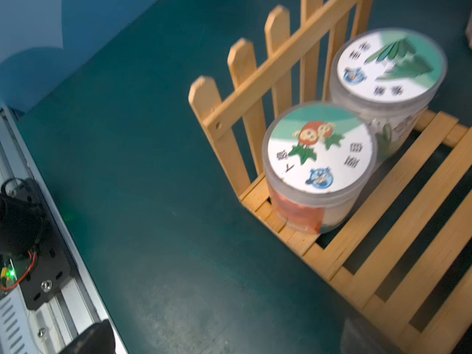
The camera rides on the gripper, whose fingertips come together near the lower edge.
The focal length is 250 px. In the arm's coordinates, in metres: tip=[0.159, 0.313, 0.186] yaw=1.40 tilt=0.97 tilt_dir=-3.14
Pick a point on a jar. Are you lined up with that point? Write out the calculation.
Jar: pixel (319, 147)
Spot straight below the gripper: (268, 339)
Gap right in the image ≈ 0.058 m
Gap up in the image ≈ 0.126 m
Image right, in the arm's axes = (cos(yaw), sin(yaw)) = (cos(1.40), sin(1.40)) = (0.170, 0.985)
Image up, in the arm's axes = (-sin(yaw), cos(yaw)) = (-0.985, 0.170)
Move = gap right × image right + gap up × image up = 0.058 × (0.170, 0.985) + 0.126 × (-0.985, 0.170) = (-0.114, 0.079) m
Target = tip + move = (0.159, 0.313) + (-0.114, 0.079) = (0.045, 0.392) m
Distance to move = √((-0.114)² + 0.079²) = 0.139 m
Lined up (within 0.02 m)? 0.139 ≥ 0.02, so no
